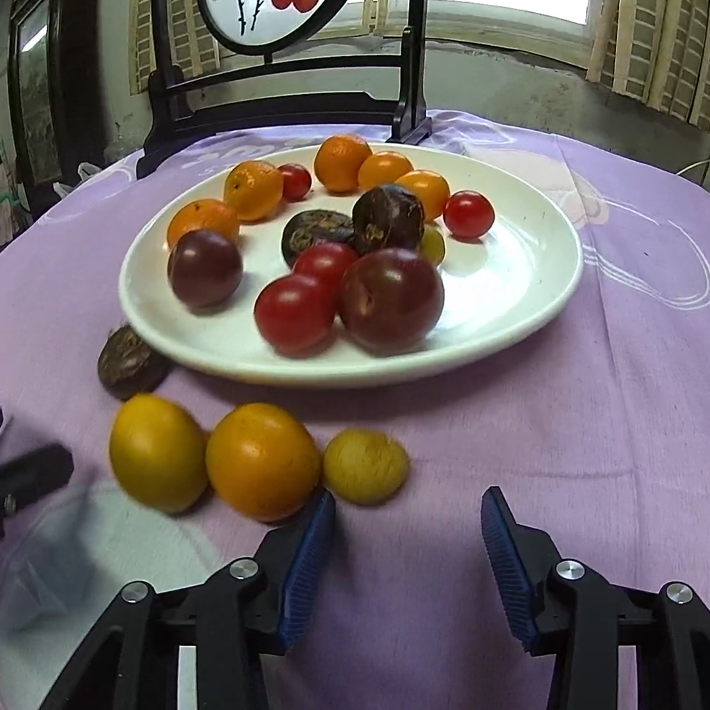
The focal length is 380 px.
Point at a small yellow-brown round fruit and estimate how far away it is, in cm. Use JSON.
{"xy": [367, 465], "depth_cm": 11.7}
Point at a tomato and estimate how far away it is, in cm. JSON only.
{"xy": [470, 215], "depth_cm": 20.2}
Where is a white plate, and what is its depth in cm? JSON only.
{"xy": [508, 285], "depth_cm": 18.9}
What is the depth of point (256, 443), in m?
0.103
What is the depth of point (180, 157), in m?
0.365
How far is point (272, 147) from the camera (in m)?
0.337
